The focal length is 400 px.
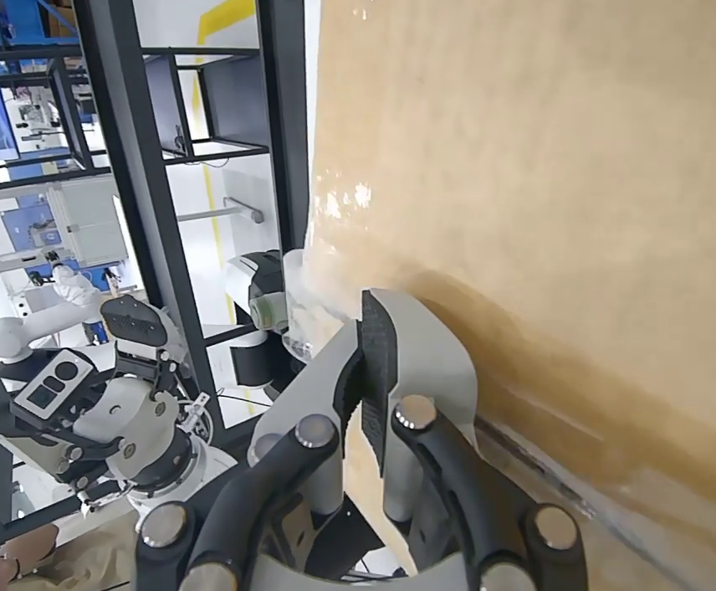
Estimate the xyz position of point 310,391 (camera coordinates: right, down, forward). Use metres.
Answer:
(-0.012, 0.024, 0.099)

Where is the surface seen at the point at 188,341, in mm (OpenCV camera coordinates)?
(-252, 74, 601)

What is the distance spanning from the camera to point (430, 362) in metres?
0.092

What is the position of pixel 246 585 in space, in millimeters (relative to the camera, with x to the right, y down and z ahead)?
(-17, 44, 60)

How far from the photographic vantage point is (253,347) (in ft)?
4.082

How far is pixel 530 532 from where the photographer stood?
2.78 inches

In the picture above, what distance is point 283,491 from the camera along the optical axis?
0.075 metres

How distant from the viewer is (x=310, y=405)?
9.4 cm

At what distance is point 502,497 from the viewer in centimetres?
7.4

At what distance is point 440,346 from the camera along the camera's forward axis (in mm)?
95

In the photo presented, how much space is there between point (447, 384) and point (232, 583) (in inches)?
2.16

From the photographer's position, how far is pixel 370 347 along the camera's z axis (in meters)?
0.105

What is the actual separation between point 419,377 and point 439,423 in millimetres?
12

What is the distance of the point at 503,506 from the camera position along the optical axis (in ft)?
0.238
